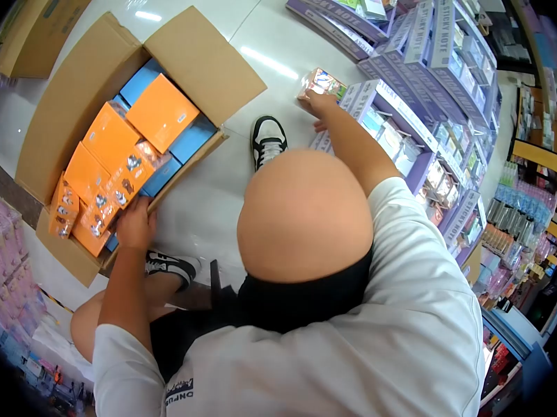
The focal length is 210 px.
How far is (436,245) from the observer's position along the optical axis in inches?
7.38

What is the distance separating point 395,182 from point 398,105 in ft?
1.14

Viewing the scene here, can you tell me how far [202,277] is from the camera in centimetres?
76.5

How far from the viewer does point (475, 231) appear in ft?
2.27

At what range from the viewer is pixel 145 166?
31.6 cm

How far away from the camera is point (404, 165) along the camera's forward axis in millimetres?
613

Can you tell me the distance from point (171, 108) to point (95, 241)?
0.39 meters

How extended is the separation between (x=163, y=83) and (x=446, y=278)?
1.709 ft

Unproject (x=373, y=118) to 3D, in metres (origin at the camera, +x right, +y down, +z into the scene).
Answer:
(0.278, -0.259, 0.541)

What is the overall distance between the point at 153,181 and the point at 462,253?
1345 millimetres

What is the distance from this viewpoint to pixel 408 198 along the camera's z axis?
0.860 feet

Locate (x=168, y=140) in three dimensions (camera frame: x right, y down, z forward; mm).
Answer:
(-218, -134, 369)

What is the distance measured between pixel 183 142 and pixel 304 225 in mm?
373

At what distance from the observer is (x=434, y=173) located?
0.60 meters

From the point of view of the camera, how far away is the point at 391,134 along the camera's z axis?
56.3 centimetres

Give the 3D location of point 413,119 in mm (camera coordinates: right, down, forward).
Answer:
(398, -256, 494)

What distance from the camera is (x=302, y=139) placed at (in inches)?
27.20

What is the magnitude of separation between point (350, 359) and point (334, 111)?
43.1 centimetres
